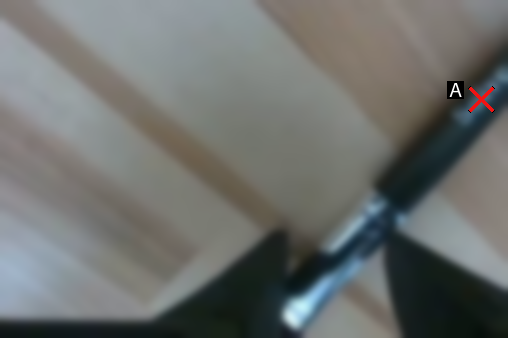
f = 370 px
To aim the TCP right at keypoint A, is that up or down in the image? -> up
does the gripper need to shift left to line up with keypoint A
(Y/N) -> N
